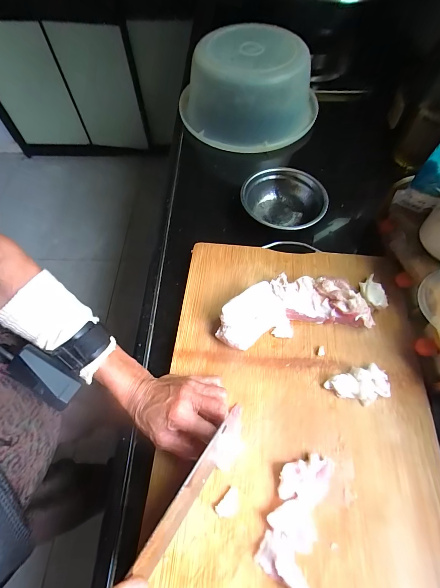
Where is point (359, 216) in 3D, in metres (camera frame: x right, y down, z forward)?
(0.439, -0.244, 0.901)

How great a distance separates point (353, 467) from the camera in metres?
0.325

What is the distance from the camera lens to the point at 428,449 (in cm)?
33.5

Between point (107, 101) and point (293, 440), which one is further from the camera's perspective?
point (107, 101)

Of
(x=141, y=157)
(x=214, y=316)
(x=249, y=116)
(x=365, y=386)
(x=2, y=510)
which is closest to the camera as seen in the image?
(x=2, y=510)

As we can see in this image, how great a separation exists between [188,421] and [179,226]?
36.1 centimetres

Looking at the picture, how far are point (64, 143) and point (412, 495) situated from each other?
2311mm

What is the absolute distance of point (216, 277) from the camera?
0.455m

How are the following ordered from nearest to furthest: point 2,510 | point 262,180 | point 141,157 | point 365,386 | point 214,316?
point 2,510 < point 365,386 < point 214,316 < point 262,180 < point 141,157

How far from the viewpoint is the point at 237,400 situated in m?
0.367

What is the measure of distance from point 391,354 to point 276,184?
36.1cm

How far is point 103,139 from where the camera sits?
1738mm

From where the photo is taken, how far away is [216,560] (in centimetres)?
28.8

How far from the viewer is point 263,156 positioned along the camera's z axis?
65.3 cm

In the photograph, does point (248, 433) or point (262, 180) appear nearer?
point (248, 433)

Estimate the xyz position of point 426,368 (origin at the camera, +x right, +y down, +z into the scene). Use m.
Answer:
(0.281, 0.102, 0.389)

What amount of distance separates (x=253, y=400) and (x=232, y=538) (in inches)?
5.52

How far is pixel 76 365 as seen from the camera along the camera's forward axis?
0.316m

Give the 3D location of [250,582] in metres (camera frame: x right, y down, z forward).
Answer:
(0.030, 0.283, 0.280)

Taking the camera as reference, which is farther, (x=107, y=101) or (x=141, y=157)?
(x=141, y=157)

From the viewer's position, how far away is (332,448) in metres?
0.336

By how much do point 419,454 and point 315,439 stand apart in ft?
0.386

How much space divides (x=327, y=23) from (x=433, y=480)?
89.2cm
